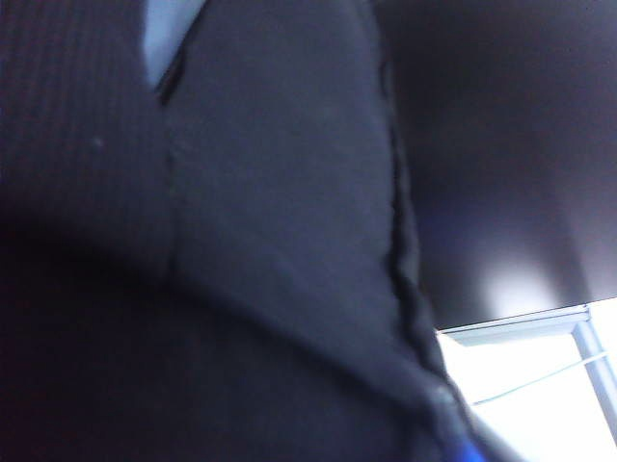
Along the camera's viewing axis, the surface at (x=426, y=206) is 53 cm out.
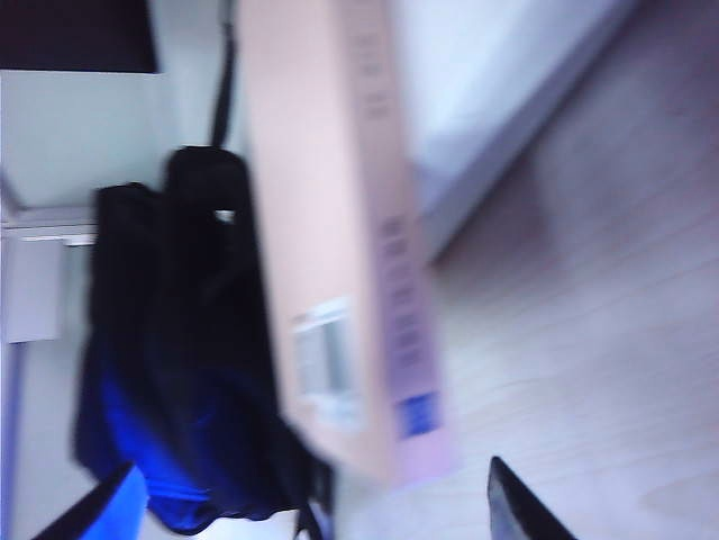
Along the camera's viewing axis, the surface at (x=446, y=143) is 12 cm out.
